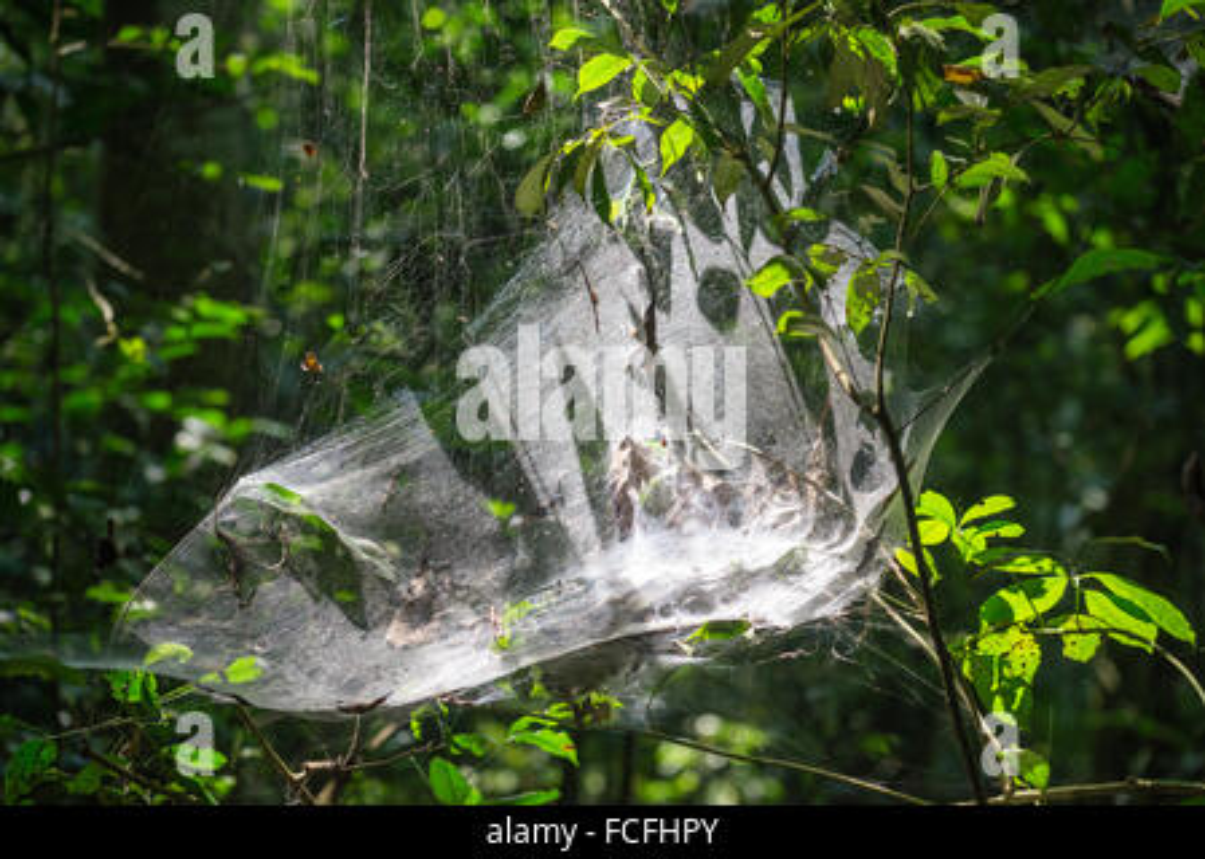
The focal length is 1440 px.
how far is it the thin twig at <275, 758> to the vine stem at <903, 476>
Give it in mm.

546

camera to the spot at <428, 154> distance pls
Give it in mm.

1327

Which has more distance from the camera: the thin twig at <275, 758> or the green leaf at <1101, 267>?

thin twig

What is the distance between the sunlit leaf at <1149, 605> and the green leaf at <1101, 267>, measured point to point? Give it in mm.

236

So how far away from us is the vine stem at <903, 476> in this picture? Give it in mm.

942

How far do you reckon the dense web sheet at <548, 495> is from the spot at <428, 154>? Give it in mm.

342

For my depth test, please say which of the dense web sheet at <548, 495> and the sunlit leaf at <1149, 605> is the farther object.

dense web sheet

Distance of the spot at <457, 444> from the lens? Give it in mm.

1271

